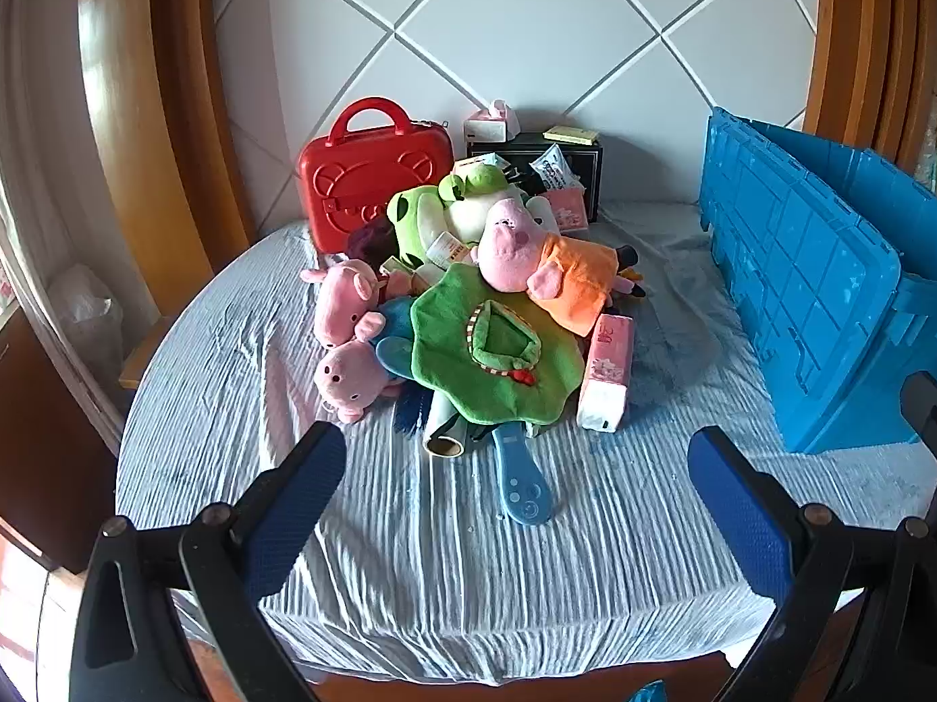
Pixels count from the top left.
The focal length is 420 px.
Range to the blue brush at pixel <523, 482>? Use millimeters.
400 millimeters.

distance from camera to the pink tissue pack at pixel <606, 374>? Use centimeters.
44.4 centimeters.

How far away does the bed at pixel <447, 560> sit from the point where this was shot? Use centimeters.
34.9 centimeters.

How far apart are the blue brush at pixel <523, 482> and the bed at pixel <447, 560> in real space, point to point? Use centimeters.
11.3 centimeters.

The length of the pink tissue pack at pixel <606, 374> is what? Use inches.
5.7 inches.

